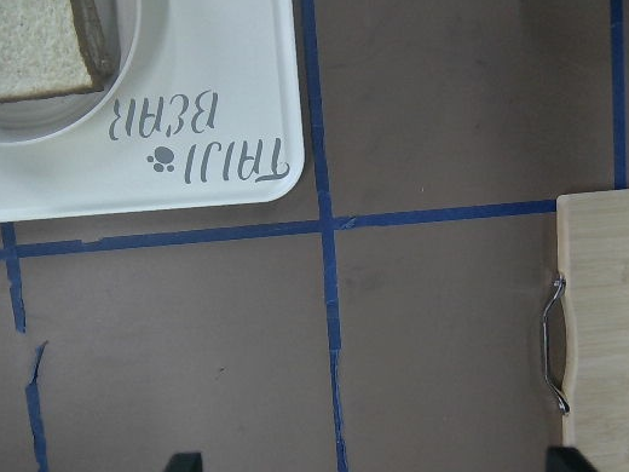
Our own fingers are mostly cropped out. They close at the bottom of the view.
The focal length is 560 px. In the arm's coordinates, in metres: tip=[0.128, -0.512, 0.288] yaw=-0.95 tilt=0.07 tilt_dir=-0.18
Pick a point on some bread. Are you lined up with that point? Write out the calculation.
Bread: at (21, 35)
Where the gripper would land: (328, 307)
Error right in the image ≈ -0.205 m
Error up in the image ≈ 0.198 m
Image right, in the arm's axes = (cos(yaw), sin(yaw)) = (cos(-0.95), sin(-0.95)) = (0.582, -0.813)
Image up, in the arm's axes = (-sin(yaw), cos(yaw)) = (0.813, 0.582)
Move = error right * image right + error up * image up = -0.205 * (0.582, -0.813) + 0.198 * (0.813, 0.582) = (0.042, 0.282) m
Target = tip + move = (0.128, -0.512) + (0.042, 0.282) = (0.170, -0.230) m
Distance to move = sqrt(0.042^2 + 0.282^2) = 0.285 m
Lined up (within 0.02 m)? 0.285 >= 0.02, so no
